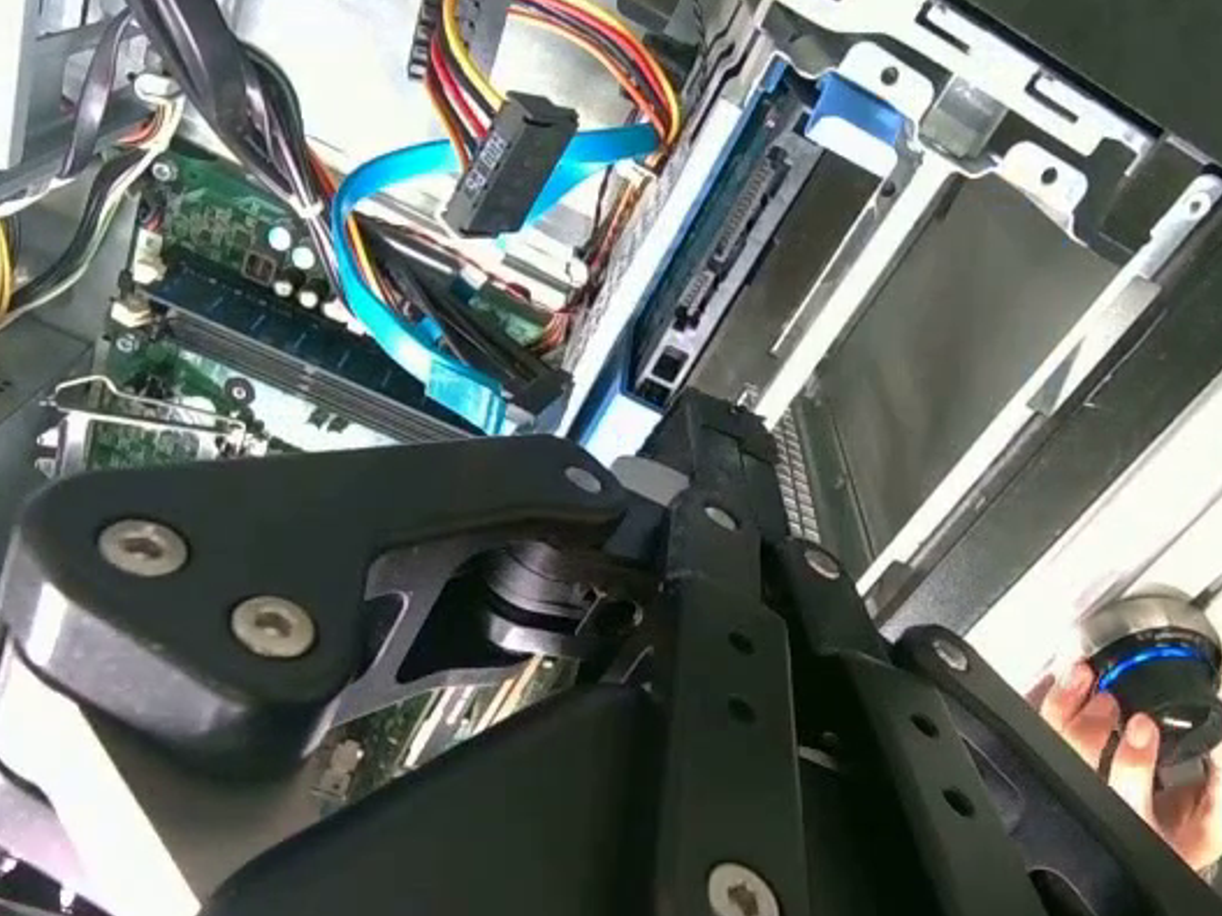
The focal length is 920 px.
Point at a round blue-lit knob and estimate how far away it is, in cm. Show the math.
Location: (1146, 669)
Edges: (1132, 595), (1195, 760)
Apparent size = sqrt((1195 - 1132)^2 + (760 - 595)^2) = 177 px
Real size: about 7.7 cm
Depth = focal length * real size / apparent size = 920 * 7.7 / 177 = 40.0 cm
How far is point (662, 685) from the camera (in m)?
0.084
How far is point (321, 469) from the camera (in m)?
0.091
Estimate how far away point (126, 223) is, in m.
0.327
